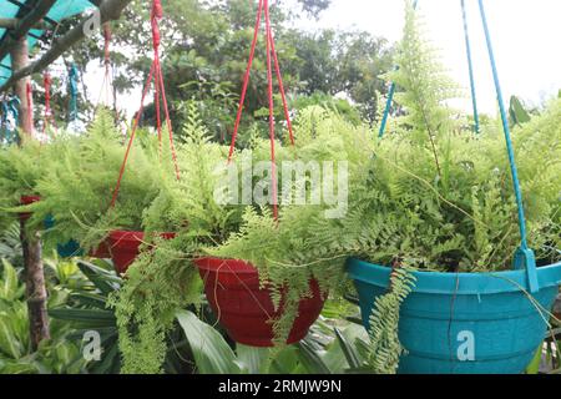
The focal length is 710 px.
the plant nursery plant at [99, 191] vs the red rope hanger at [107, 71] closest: the plant nursery plant
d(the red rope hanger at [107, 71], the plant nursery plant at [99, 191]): 79.9 cm
